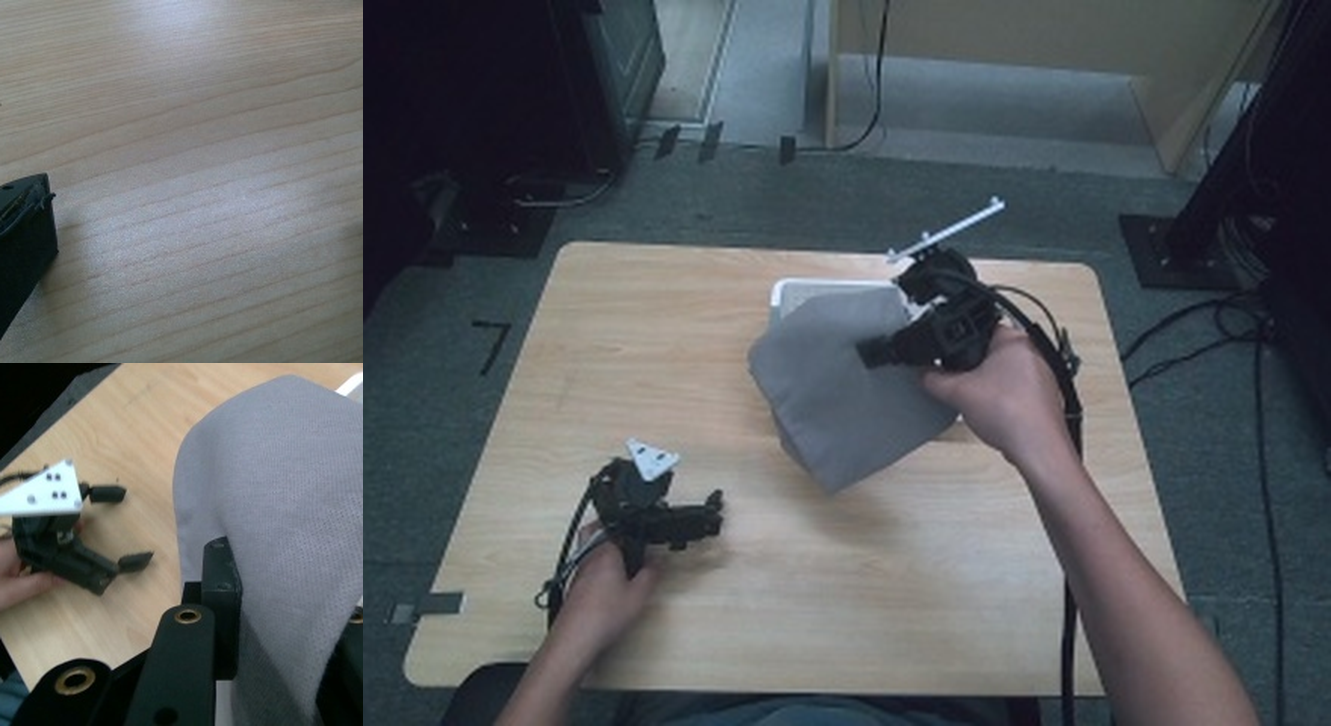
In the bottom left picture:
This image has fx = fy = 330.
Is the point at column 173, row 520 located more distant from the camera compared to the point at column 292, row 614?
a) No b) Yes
b
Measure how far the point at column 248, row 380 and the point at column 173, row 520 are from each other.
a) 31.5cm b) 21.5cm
b
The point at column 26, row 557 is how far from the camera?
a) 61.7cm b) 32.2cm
b
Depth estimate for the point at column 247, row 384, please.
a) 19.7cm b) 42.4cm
b
